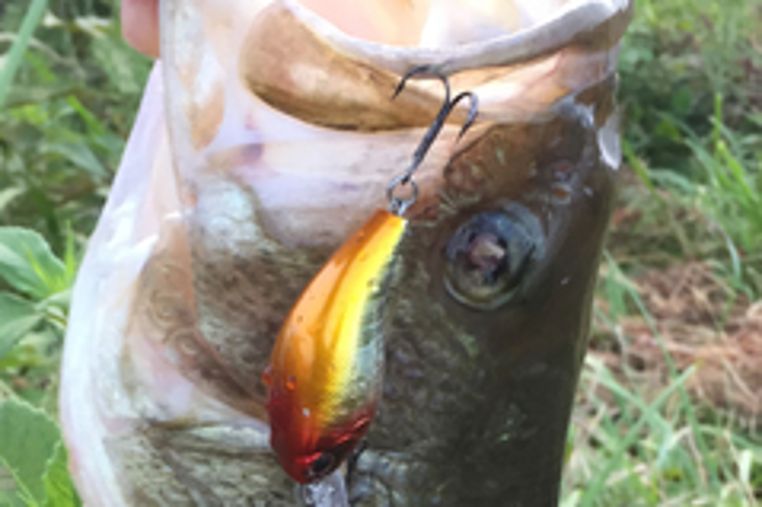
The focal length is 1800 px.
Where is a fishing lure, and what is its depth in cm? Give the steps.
Position in the image: (345, 330)
Edge pixels: (291, 476), (441, 74)
Apparent span = sqrt((441 - 291)^2 + (476 - 74)^2) = 429 px
Physical span ≈ 8.1 cm
Distance = focal length * physical span / apparent span = 1800 * 8.1 / 429 = 34.0 cm
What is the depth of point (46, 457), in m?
0.47
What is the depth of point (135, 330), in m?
0.38
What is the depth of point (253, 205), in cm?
36.4
